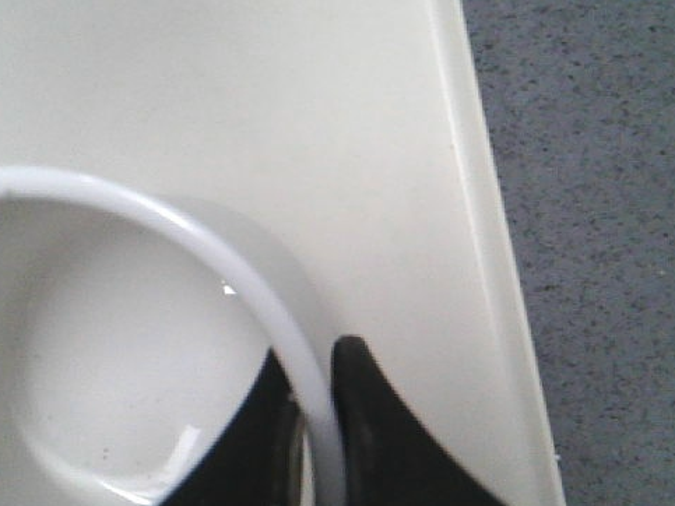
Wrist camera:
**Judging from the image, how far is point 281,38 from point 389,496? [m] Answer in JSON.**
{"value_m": 0.22}

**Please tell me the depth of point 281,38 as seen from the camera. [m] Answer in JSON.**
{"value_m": 0.27}

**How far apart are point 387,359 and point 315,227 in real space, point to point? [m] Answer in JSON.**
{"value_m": 0.06}

